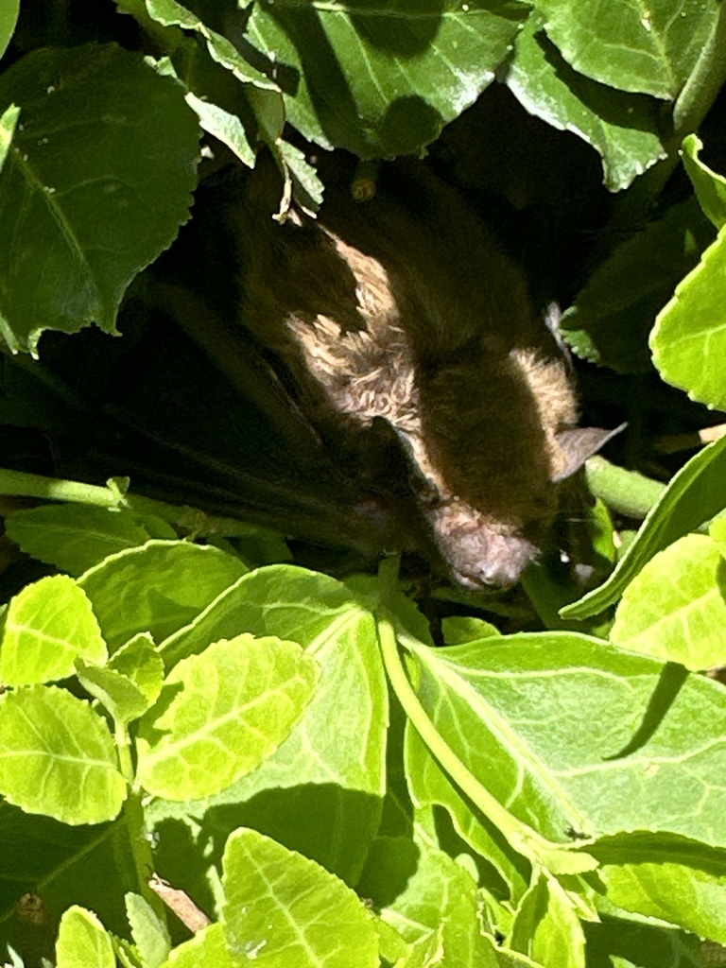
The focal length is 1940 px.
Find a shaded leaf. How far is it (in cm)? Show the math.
Location: (222, 716)
Edge pixels: (143, 785), (299, 648)
Size in pixels = sqrt((299 - 143)^2 + (785 - 648)^2) = 208 px
Actual size ≈ 2.3 cm
Depth = focal length * actual size / size in pixels = 1940 * 2.3 / 208 = 21.5 cm
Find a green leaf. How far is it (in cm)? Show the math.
Location: (320, 736)
Edge pixels: (291, 565), (347, 882)
Size in pixels = sqrt((347 - 291)^2 + (882 - 565)^2) = 322 px
Actual size ≈ 4.1 cm
Depth = focal length * actual size / size in pixels = 1940 * 4.1 / 322 = 24.7 cm
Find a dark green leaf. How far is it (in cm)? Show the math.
Location: (585, 108)
Edge pixels: (517, 49), (652, 164)
Size in pixels = sqrt((652 - 517)^2 + (164 - 49)^2) = 177 px
Actual size ≈ 2.4 cm
Depth = focal length * actual size / size in pixels = 1940 * 2.4 / 177 = 26.3 cm
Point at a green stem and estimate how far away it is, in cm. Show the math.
Location: (452, 761)
Edge pixels: (379, 569), (554, 872)
Size in pixels = sqrt((554 - 379)^2 + (872 - 569)^2) = 350 px
Actual size ≈ 4.3 cm
Depth = focal length * actual size / size in pixels = 1940 * 4.3 / 350 = 23.8 cm
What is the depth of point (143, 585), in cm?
24.1
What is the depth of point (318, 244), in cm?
28.6
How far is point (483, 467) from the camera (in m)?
0.280
